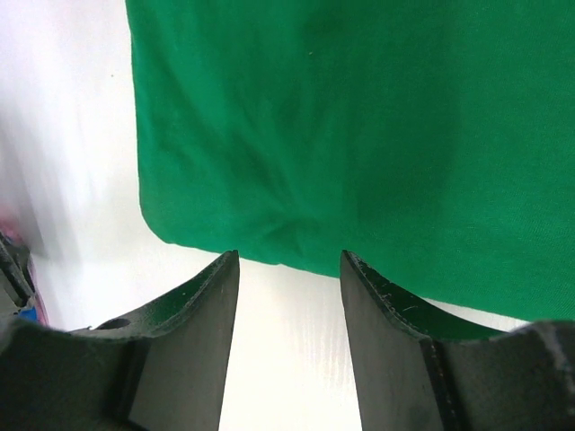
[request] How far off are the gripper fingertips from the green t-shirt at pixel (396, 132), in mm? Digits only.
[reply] 68
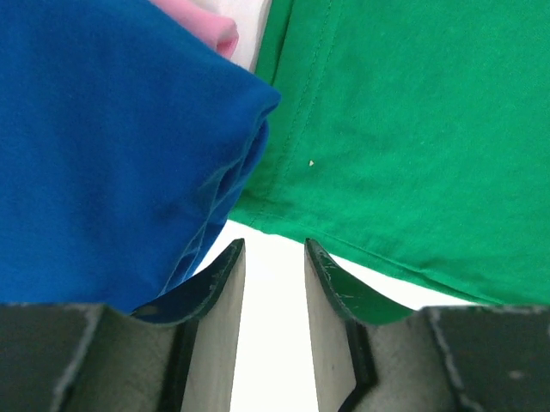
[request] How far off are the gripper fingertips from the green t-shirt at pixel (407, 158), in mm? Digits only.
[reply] 77
